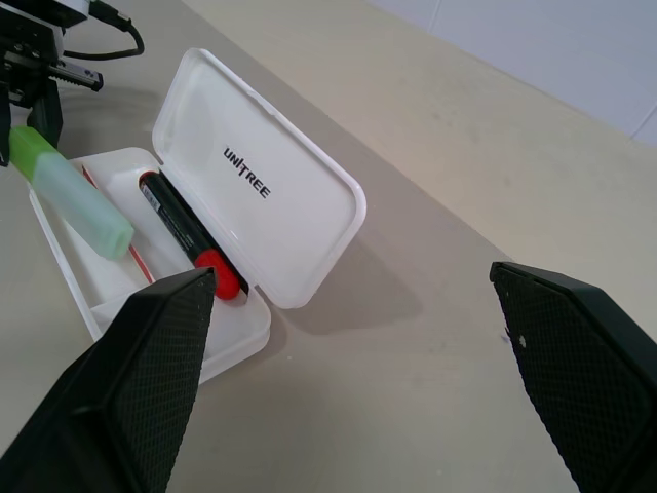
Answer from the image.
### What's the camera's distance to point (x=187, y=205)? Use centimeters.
29.8

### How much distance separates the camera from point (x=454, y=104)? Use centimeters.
58.7

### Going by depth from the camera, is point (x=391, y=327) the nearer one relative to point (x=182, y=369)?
No.

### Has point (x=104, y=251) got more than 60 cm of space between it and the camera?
No.

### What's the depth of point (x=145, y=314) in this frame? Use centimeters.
6.9

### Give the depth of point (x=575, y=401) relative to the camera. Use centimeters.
6.9

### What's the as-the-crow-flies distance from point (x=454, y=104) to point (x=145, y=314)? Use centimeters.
60.4

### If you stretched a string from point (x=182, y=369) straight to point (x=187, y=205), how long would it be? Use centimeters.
23.8

